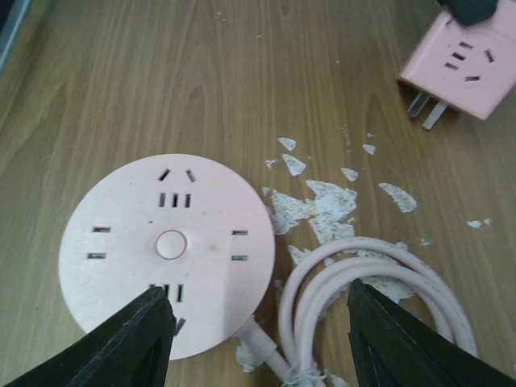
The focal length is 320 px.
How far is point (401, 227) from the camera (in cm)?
19.9
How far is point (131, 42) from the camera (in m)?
0.238
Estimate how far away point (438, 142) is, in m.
0.231
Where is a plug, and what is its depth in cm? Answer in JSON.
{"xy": [463, 65], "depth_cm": 18.8}
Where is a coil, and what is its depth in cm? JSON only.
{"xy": [385, 268], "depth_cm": 17.4}
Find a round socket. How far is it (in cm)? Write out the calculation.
Pixel: (170, 243)
Endpoints: (69, 220), (268, 284)
Apparent span = √((268 − 69)² + (284 − 220)²) = 209 px
Real span ≈ 9.9 cm
Depth = focal length × real span ÷ apparent span = 320 × 9.9 ÷ 209 = 15.2 cm
